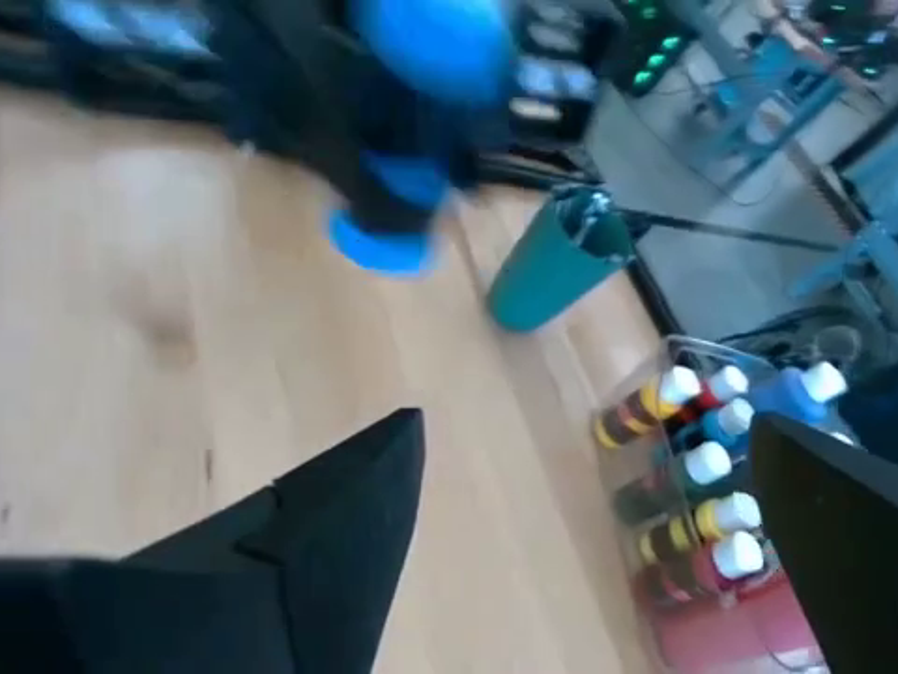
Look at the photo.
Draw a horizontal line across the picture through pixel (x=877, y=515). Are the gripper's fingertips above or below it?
above
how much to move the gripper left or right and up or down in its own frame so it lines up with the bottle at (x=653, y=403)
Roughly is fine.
right 3in, then down 7in
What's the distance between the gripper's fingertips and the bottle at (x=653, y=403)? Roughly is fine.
16in
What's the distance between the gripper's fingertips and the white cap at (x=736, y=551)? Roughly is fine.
14in
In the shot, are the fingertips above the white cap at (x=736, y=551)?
yes
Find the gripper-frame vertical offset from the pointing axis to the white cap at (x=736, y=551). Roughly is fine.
down 9in
